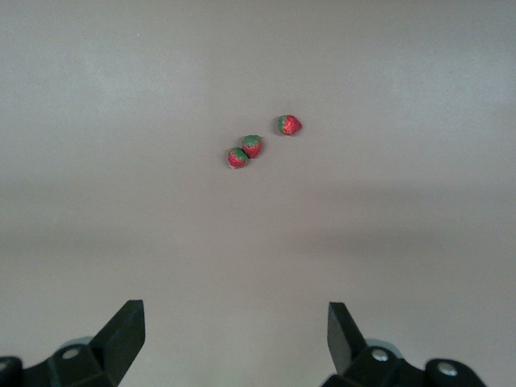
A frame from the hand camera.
fingers to the strawberry near x=251, y=143 forward along the tool axis: 0.349 m
offset from gripper axis to the strawberry near x=251, y=143: Right: 0.001 m / up: 0.102 m
